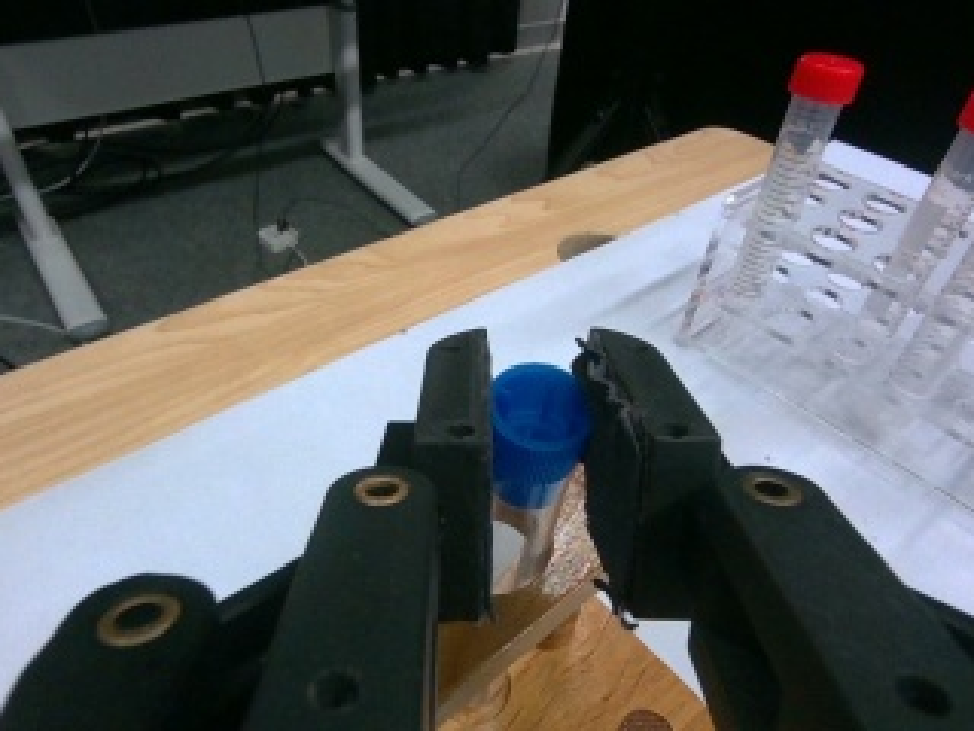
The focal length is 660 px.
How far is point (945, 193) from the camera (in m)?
0.23
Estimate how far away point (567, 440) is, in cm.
9.0
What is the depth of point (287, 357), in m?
0.31
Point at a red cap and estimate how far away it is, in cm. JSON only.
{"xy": [826, 74], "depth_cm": 21.8}
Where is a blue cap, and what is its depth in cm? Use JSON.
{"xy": [540, 400], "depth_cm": 9.3}
